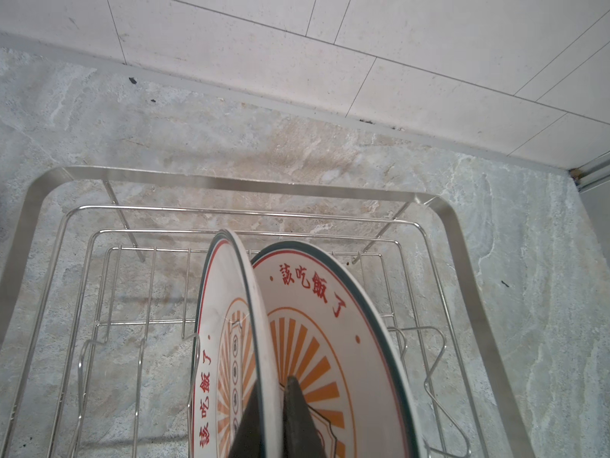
spatial distance the spot at pixel (415, 123) to the spot at pixel (48, 131) (cm) = 50.3
the spot at pixel (128, 373) / the spot at pixel (270, 223) distance (cm) = 19.5
the spot at pixel (128, 373) camera distance (cm) = 20.2
